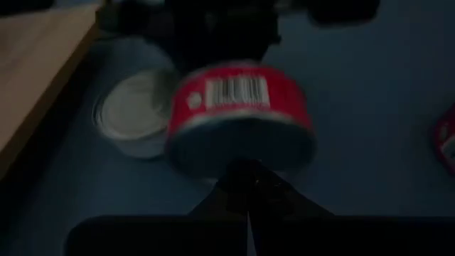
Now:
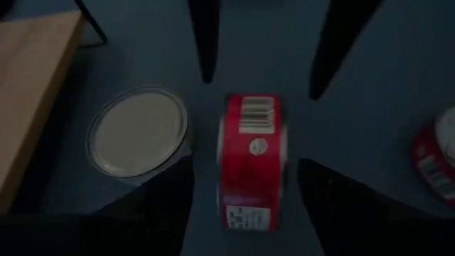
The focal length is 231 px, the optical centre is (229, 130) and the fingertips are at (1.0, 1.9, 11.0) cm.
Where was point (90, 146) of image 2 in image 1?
[96, 116]
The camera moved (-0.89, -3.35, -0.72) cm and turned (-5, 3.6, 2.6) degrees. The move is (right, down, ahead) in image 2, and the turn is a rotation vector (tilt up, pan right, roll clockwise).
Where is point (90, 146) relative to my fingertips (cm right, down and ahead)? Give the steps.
Same point in image 1: (96, 116)
Lens distortion: small
With the camera's turn undone = (96, 116) rotated by (5, -3.6, -2.6) degrees = (74, 101)
Parallax in y = 101 - 146 = -45 px
Pixels from centre = 101 - 130 = -29 px
Depth = (focal length * move down - pixels from centre * move ahead) / parallax = (231 * (-3.35) - (-29) * (-0.72)) / (-45) = (-773.85 - 20.88) / (-45) = -794.73 / (-45) = 17.7 cm
Right of the camera = (x - centre x) * depth / focal length = (90 - 229) * 17.7 / 231 = -10.7 cm
Down from the camera = (y - centre y) * depth / focal length = (146 - 130) * 17.7 / 231 = 1.2 cm
Offset = (right, down, depth) - fingertips = (-10.7, 1.2, 17.7) - (1.0, 1.9, 11.0) = (-11.7, -0.7, 6.7) cm
Between the fingers? no
